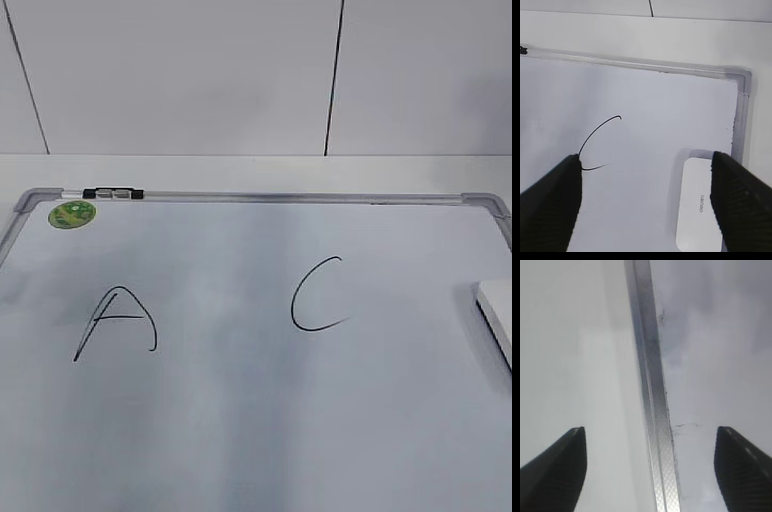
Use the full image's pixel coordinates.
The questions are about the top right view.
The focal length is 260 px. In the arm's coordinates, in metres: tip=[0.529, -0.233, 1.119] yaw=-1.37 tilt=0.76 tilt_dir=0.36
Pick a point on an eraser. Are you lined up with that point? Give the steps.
Eraser: pixel (698, 210)
Spot straight below the gripper: (669, 191)
Error right in the image ≈ 0.042 m
Error up in the image ≈ -0.028 m
Image right, in the arm's axes = (cos(yaw), sin(yaw)) = (cos(-1.37), sin(-1.37)) = (0.199, -0.980)
Image up, in the arm's axes = (-sin(yaw), cos(yaw)) = (0.980, 0.199)
Move = error right · image right + error up · image up = 0.042 · (0.199, -0.980) + (-0.028) · (0.980, 0.199) = (-0.019, -0.047) m
Goal = tip + move = (0.529, -0.233) + (-0.019, -0.047) = (0.510, -0.280) m
Distance to move = √((-0.019)² + (-0.047)²) = 0.051 m
Lined up (within 0.02 m)? 0.051 ≥ 0.02, so no
